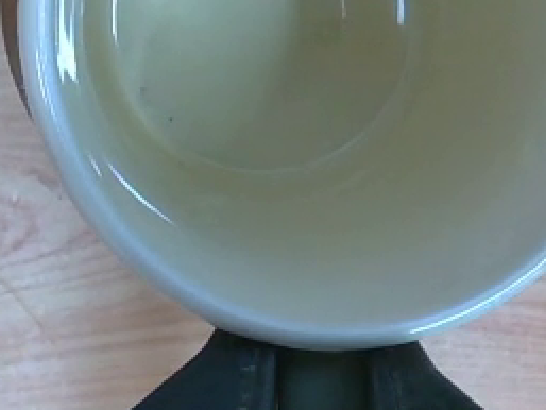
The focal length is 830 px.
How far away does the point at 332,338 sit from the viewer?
0.344 feet

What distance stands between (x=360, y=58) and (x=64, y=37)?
75 mm

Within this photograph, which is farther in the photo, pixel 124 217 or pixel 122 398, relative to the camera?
pixel 122 398

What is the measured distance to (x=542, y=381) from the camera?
22.9 centimetres

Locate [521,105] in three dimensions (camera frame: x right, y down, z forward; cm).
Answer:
(3.8, -1.5, 12.4)

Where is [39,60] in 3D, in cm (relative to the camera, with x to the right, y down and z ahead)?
(-2.5, -1.5, 9.0)

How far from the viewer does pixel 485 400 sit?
0.227 m

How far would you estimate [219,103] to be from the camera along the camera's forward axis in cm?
15.5

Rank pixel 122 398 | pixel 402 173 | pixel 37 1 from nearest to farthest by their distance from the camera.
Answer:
pixel 37 1 < pixel 402 173 < pixel 122 398

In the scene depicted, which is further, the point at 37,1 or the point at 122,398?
the point at 122,398

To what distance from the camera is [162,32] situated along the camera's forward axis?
0.487 feet

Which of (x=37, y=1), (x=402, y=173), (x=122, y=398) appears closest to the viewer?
(x=37, y=1)

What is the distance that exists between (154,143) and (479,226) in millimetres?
60

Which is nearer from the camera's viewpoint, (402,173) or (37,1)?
(37,1)

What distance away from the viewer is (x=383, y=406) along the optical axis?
0.091 meters

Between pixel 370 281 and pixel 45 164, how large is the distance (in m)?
0.110

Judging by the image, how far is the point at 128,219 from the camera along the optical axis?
98 millimetres

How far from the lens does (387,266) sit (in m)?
0.118

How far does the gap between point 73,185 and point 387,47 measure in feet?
0.263

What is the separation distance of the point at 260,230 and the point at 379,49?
46mm

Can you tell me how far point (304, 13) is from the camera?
155mm

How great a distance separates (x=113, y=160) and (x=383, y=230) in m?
0.044

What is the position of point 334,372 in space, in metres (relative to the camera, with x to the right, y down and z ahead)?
(0.009, 0.023, 0.113)
